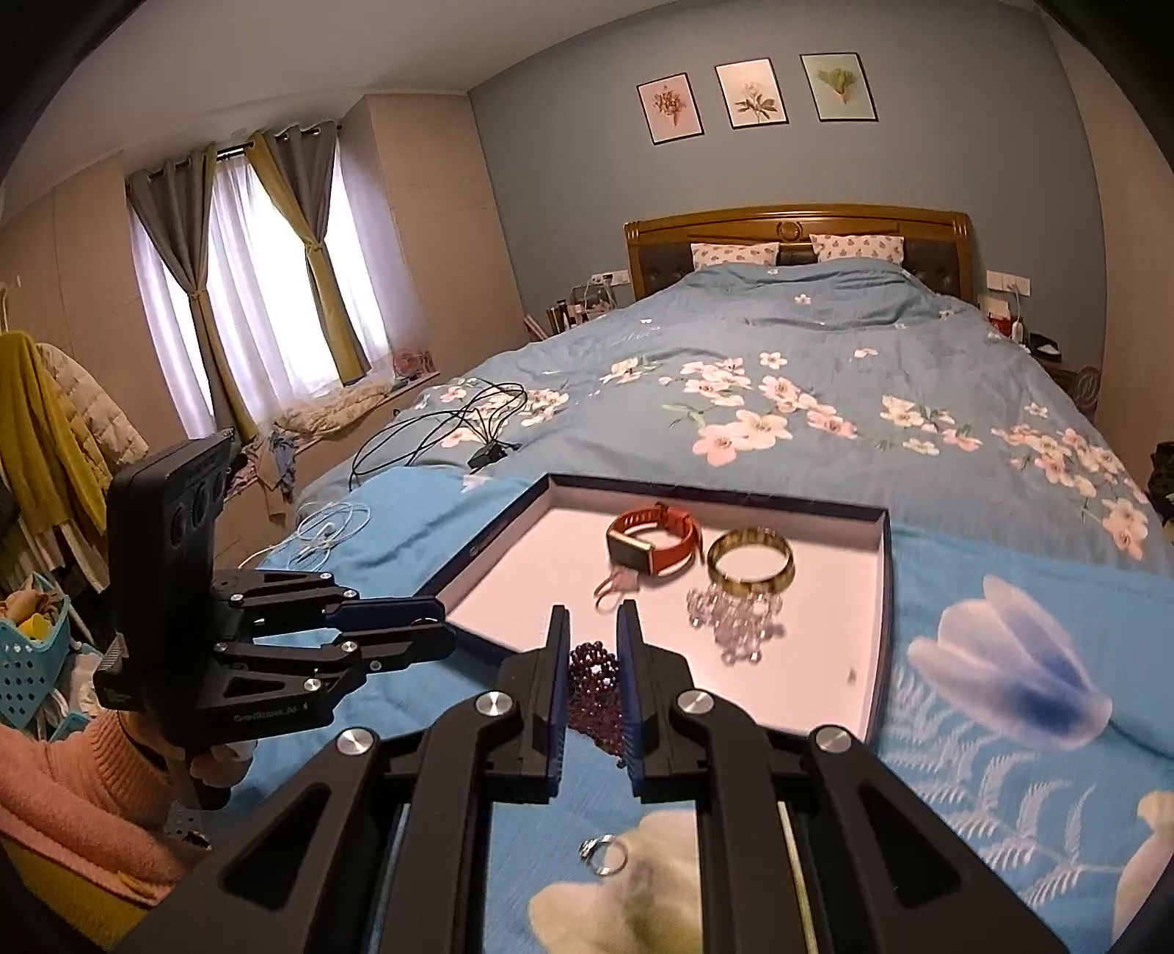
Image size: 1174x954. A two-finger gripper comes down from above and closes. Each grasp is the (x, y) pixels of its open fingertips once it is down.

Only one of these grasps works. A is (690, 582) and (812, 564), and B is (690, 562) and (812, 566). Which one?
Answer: A

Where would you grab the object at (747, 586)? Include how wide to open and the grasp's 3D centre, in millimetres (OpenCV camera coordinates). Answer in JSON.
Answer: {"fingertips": [[699, 569], [799, 559]], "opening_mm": 73, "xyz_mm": [112, 39, 301]}

